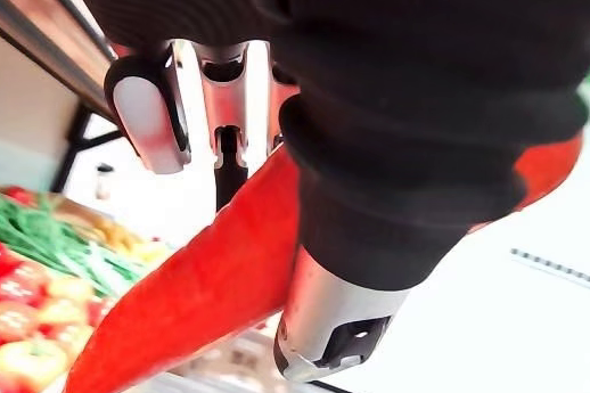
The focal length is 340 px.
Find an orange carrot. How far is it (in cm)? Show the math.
Location: (198, 283)
Opposite edges: (161, 266), (227, 335)
Apparent size = sqrt((227 - 161)^2 + (335 - 266)^2) = 95 px
True size ≈ 3.3 cm
Depth = focal length * true size / apparent size = 340 * 3.3 / 95 = 11.8 cm
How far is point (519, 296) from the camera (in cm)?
157.8
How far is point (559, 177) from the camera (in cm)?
8.1
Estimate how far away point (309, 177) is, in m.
0.068
